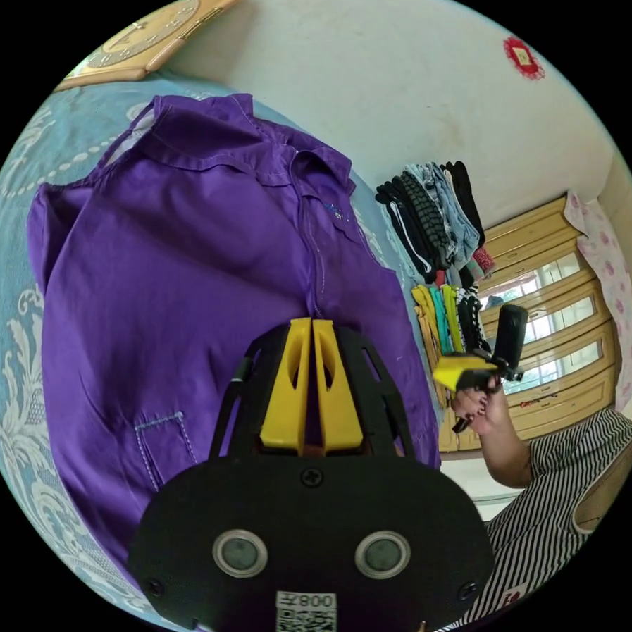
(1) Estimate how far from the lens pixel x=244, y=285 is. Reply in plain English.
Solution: Looks like 6.5 in.
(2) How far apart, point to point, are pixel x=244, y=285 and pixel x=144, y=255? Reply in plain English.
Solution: Straight line: 3.4 in.
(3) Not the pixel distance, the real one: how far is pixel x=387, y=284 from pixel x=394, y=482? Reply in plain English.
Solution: It's about 17.7 in.
